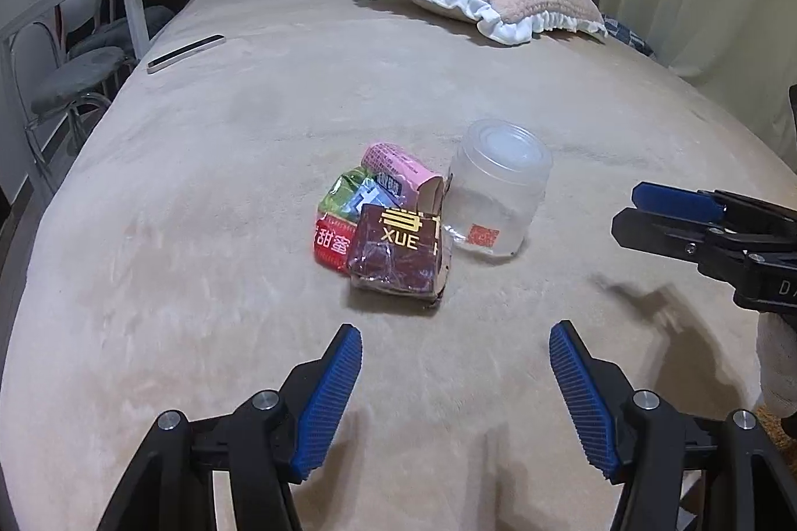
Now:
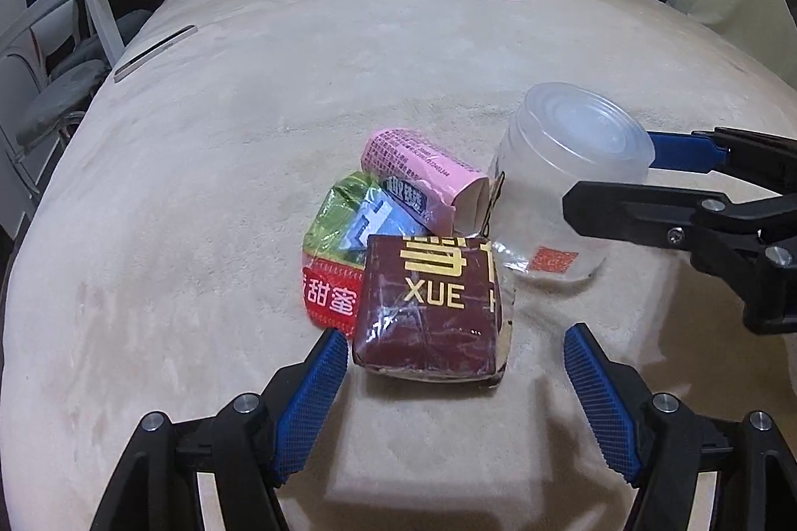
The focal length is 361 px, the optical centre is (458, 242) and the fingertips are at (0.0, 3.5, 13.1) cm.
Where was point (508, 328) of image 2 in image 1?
[445, 271]
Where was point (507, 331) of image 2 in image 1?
[444, 272]
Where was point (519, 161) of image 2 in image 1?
[463, 168]
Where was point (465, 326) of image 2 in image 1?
[416, 259]
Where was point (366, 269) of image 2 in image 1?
[359, 222]
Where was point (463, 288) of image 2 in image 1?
[418, 238]
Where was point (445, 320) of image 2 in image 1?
[404, 254]
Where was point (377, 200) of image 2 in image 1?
[370, 186]
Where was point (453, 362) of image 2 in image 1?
[406, 279]
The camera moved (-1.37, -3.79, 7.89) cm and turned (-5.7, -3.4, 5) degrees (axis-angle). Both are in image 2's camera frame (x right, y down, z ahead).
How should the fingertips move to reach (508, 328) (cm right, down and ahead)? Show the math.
Match in image 1: (445, 271)
Lens distortion: small
Corrected for the turn = (445, 271) rotated by (5.7, 3.4, -5) degrees = (467, 235)
Disparity in y = 235 - 328 = -93 px
Pixels from centre = 235 - 242 = -7 px
Depth = (focal length · move down - pixels from centre · move ahead) / disparity = (361 · (-3.79) - (-7) · 7.89) / (-93) = (-1368.19 - (-55.23)) / (-93) = -1312.96 / (-93) = 14.1 cm
Right of the camera = (x - centre x) · depth / focal length = (508 - 458) · 14.1 / 361 = 2.0 cm
Down from the camera = (y - centre y) · depth / focal length = (328 - 242) · 14.1 / 361 = 3.4 cm
From the fingertips = (right, down, depth) - fingertips = (2.0, 3.4, 14.1) - (0.0, 3.5, 13.1) = (2.0, -0.1, 1.0) cm
Between the fingers? maybe
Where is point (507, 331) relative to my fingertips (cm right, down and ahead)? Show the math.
Match in image 1: (444, 272)
Lens distortion: small
Corrected for the turn = (444, 272) rotated by (5.7, 3.4, -5) degrees = (467, 236)
Disparity in y = 236 - 331 = -95 px
Pixels from centre = 236 - 242 = -6 px
Depth = (focal length · move down - pixels from centre · move ahead) / disparity = (361 · (-3.79) - (-6) · 7.89) / (-95) = (-1368.19 - (-47.34)) / (-95) = -1320.85 / (-95) = 13.9 cm
Right of the camera = (x - centre x) · depth / focal length = (507 - 458) · 13.9 / 361 = 1.9 cm
Down from the camera = (y - centre y) · depth / focal length = (331 - 242) · 13.9 / 361 = 3.4 cm
From the fingertips = (right, down, depth) - fingertips = (1.9, 3.4, 13.9) - (0.0, 3.5, 13.1) = (1.9, -0.1, 0.8) cm
Between the fingers? maybe
